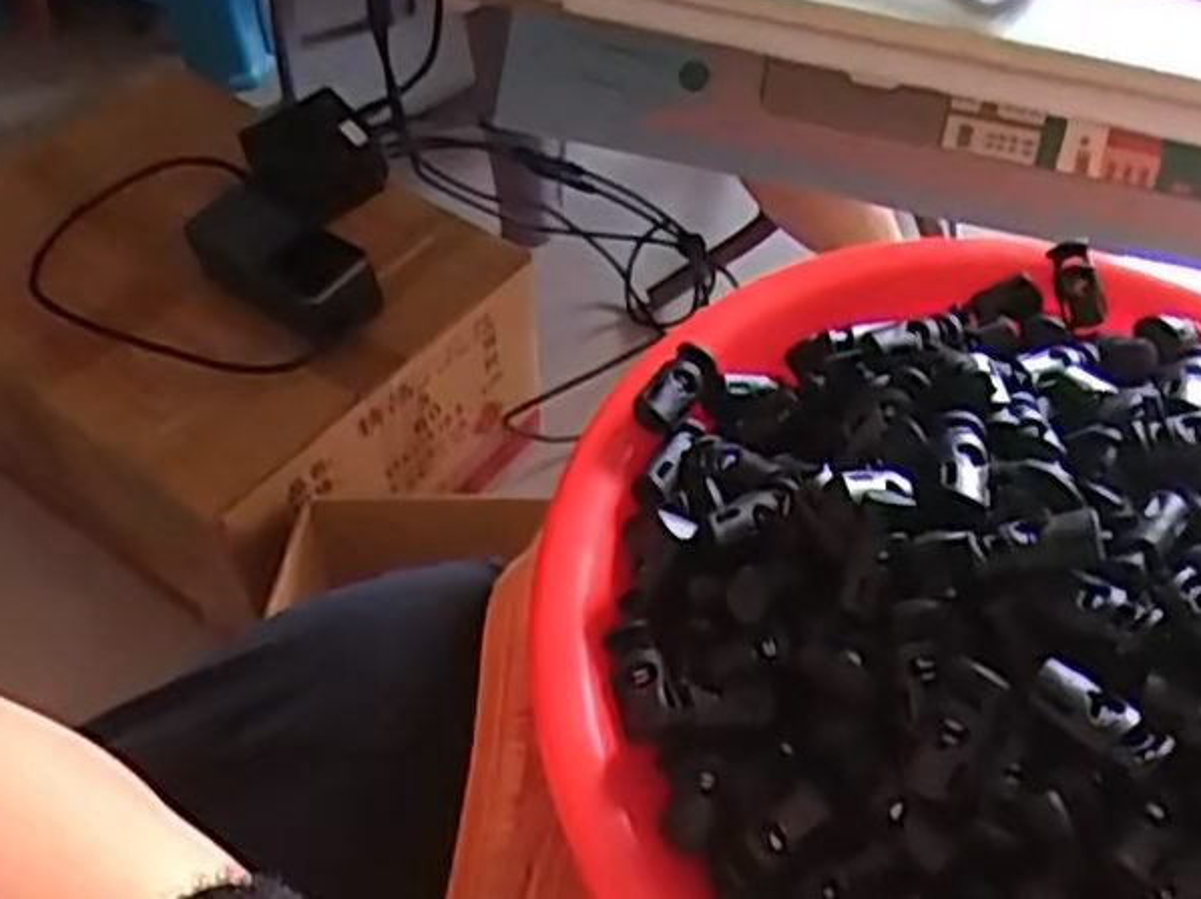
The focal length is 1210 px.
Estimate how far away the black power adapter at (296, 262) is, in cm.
80.0
